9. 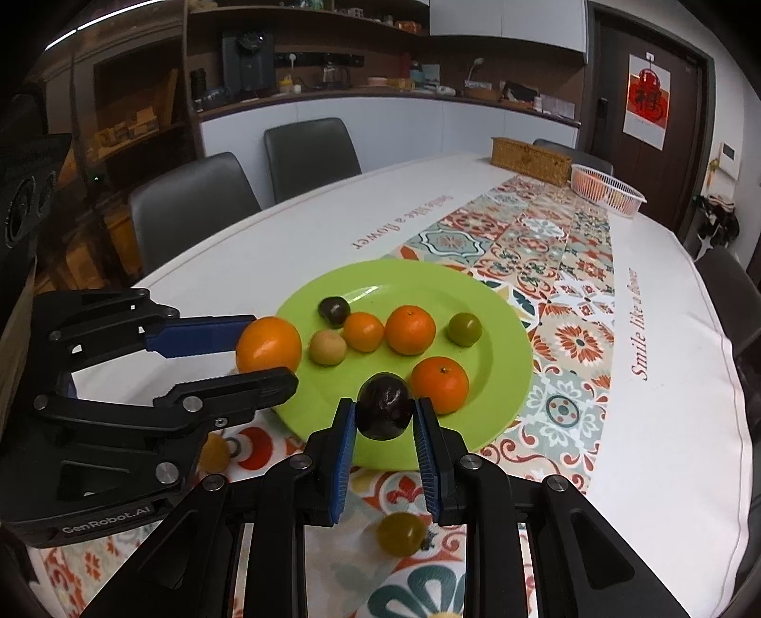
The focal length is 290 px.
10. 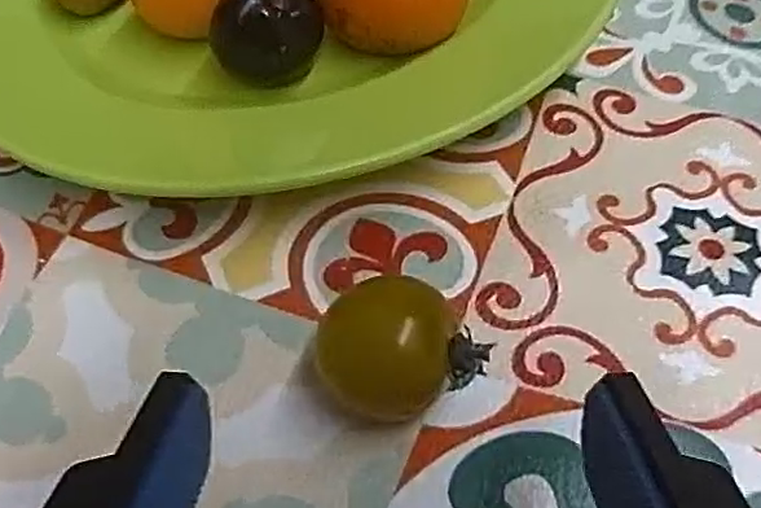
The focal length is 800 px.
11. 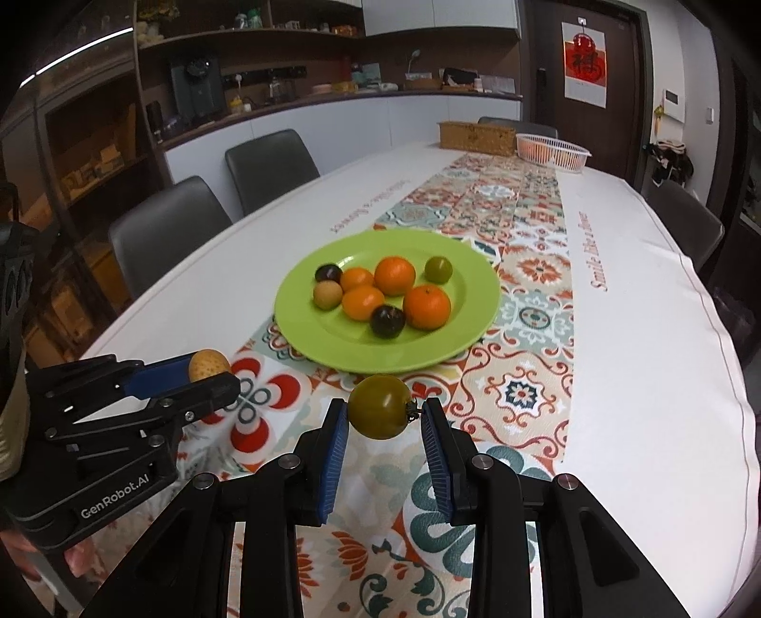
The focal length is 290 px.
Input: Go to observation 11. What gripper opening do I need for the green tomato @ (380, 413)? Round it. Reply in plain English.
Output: Maybe 3 centimeters.
